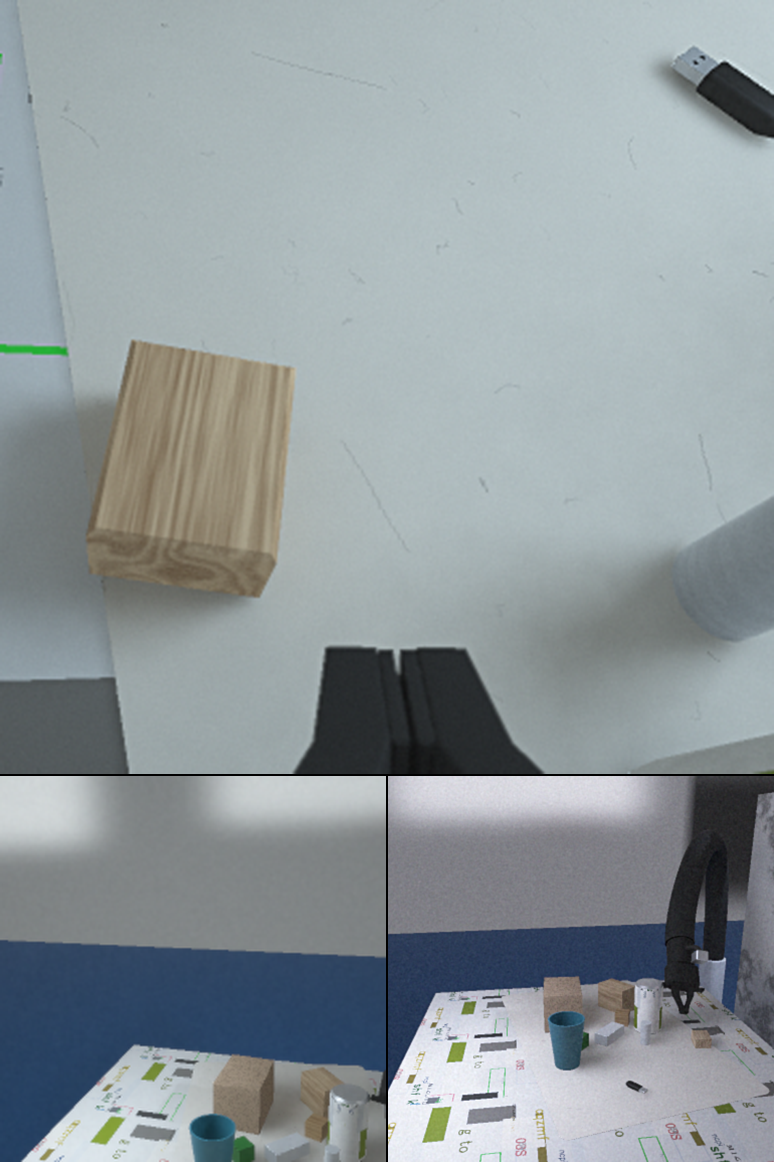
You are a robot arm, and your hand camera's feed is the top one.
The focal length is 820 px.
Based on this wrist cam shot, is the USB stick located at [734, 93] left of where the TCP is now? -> no
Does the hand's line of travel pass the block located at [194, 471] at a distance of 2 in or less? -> yes
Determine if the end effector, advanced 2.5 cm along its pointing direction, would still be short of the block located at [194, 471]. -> yes
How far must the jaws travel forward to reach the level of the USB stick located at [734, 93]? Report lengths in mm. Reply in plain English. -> For the fingertips to be even with the USB stick located at [734, 93], the arm must advance 207 mm.
